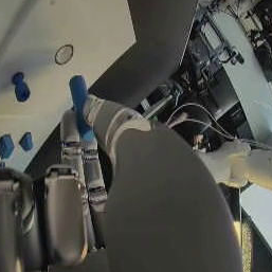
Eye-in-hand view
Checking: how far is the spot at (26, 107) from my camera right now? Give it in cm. About 13.7 cm
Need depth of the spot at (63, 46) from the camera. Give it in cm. About 12.3 cm
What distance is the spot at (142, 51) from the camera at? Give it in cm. About 26.9 cm
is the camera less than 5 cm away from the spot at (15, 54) No
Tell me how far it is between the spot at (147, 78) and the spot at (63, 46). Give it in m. About 0.343 m
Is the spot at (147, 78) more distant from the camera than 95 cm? No
